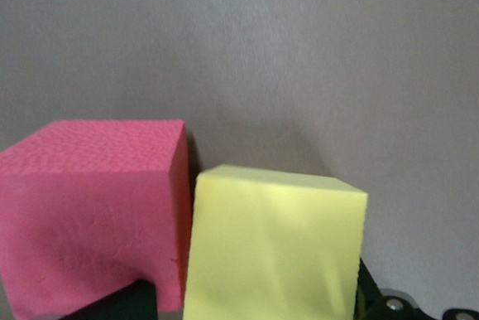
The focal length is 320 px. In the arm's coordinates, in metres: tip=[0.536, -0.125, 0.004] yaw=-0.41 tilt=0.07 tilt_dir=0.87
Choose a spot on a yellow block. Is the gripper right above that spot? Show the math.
Yellow block: pixel (275, 256)
Going straight down, the gripper lands at: (247, 271)
Offset right in the image ≈ 0.013 m
Offset up in the image ≈ 0.025 m
Image right, in the arm's axes = (cos(yaw), sin(yaw)) = (cos(-0.41), sin(-0.41)) = (0.917, -0.399)
Image up, in the arm's axes = (-sin(yaw), cos(yaw)) = (0.399, 0.917)
Move = offset right × image right + offset up × image up = 0.013 × (0.917, -0.399) + 0.025 × (0.399, 0.917) = (0.022, 0.018) m
New position = tip + move = (0.536, -0.125) + (0.022, 0.018) = (0.558, -0.107) m
Length of the move = √(0.022² + 0.018²) = 0.028 m
Lined up (within 0.02 m)? 0.028 ≥ 0.02, so no
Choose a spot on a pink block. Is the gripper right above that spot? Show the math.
Pink block: pixel (96, 209)
Going straight down, the gripper lands at: (247, 271)
Offset right in the image ≈ -0.050 m
Offset up in the image ≈ 0.044 m
Image right, in the arm's axes = (cos(yaw), sin(yaw)) = (cos(-0.41), sin(-0.41)) = (0.917, -0.399)
Image up, in the arm's axes = (-sin(yaw), cos(yaw)) = (0.399, 0.917)
Move = offset right × image right + offset up × image up = -0.050 × (0.917, -0.399) + 0.044 × (0.399, 0.917) = (-0.028, 0.060) m
New position = tip + move = (0.536, -0.125) + (-0.028, 0.060) = (0.508, -0.065) m
Length of the move = √((-0.028)² + 0.060²) = 0.066 m
Lined up (within 0.02 m)? 0.066 ≥ 0.02, so no
